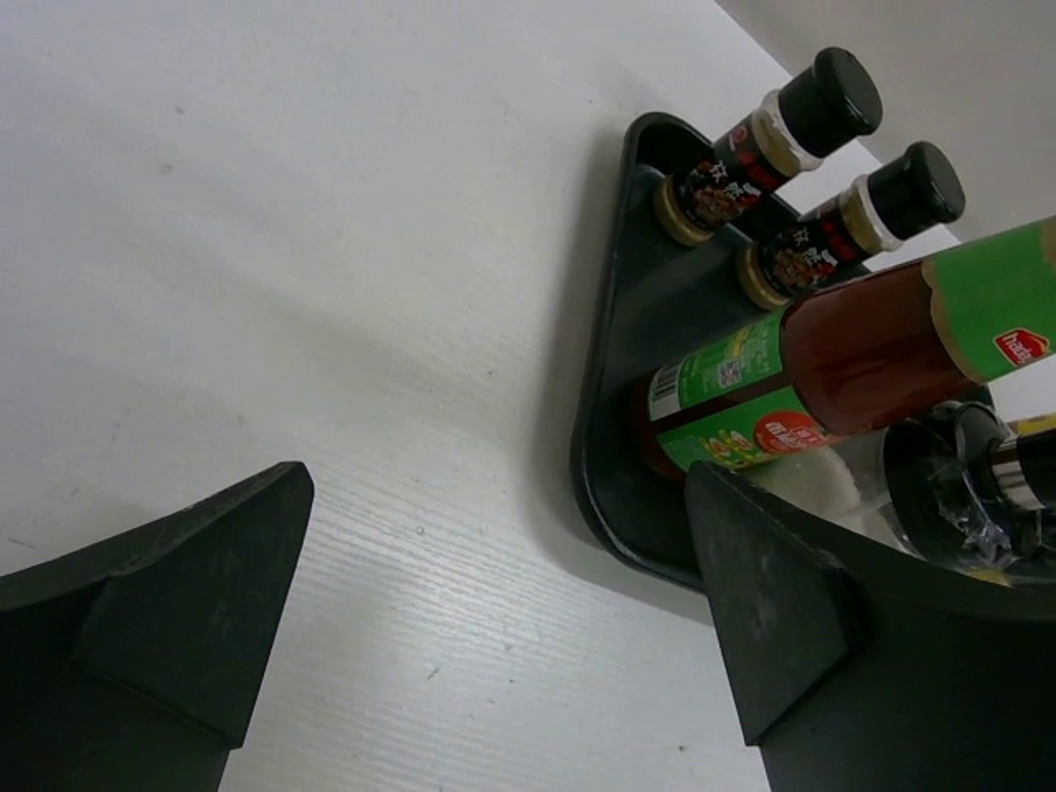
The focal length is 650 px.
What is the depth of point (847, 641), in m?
0.076
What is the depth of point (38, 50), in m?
0.196
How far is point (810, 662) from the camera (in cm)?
8.6
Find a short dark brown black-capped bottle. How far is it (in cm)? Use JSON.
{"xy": [830, 106], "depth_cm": 26.4}
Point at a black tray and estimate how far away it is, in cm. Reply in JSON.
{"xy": [669, 297], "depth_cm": 32.5}
